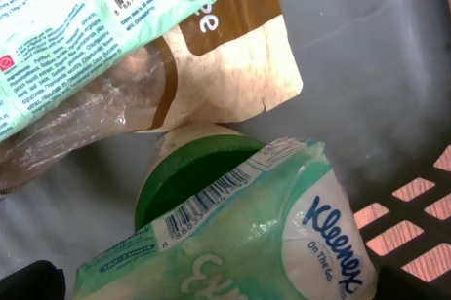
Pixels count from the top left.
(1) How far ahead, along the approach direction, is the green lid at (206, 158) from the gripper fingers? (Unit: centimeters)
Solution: 1.9 centimeters
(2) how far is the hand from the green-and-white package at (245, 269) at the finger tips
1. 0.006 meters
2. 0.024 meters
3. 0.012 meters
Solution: 2.
